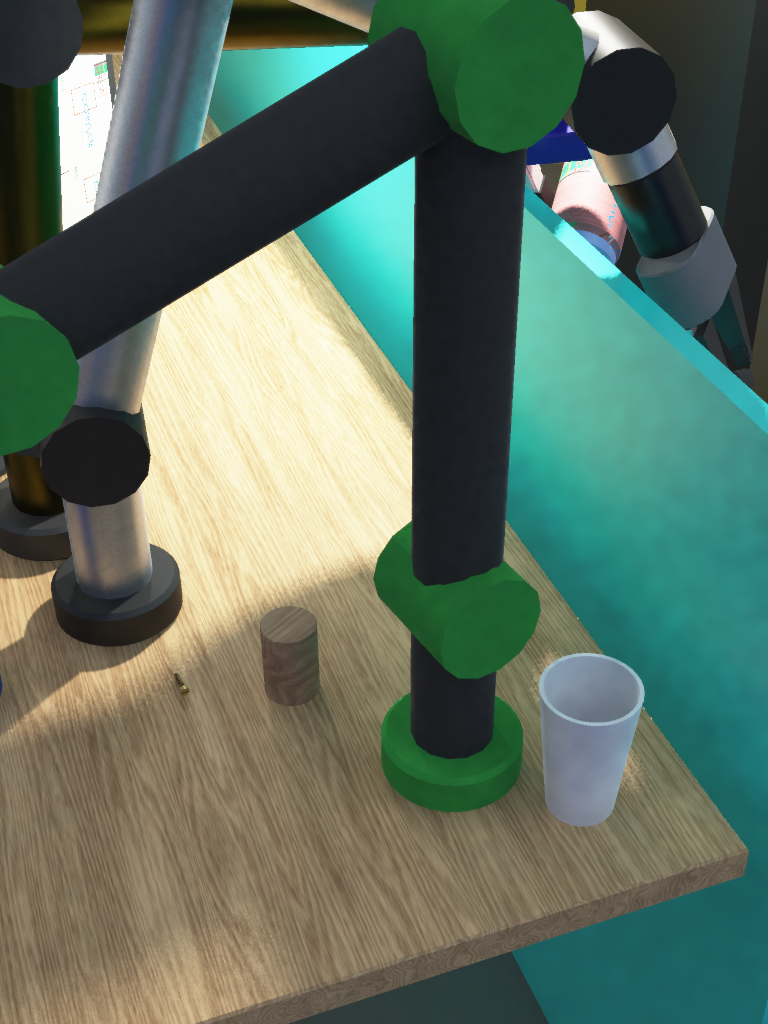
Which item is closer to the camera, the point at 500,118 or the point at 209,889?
the point at 500,118

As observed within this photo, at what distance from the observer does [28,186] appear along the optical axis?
1.067 metres

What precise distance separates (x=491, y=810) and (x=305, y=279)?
2.747 ft

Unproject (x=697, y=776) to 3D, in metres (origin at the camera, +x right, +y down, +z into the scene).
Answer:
(0.248, 0.209, 1.120)

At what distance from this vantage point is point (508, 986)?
5.429 feet

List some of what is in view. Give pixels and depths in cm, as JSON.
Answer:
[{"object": "cylinder", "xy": [290, 655], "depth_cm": 106.2}]

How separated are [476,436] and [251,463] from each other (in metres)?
0.552

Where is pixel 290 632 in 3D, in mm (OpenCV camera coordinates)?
(-70, 91, 1064)

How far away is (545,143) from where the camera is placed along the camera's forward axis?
124.1cm

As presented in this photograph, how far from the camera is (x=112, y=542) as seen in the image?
1112 millimetres

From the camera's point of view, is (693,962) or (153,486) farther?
(153,486)

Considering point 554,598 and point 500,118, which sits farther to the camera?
point 554,598

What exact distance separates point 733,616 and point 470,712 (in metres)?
0.203

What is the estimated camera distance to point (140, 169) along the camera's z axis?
94.3 cm

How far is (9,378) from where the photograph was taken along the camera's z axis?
2.317ft

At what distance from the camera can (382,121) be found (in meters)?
0.707

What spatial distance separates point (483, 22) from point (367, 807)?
1.836 feet

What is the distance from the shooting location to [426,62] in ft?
2.309
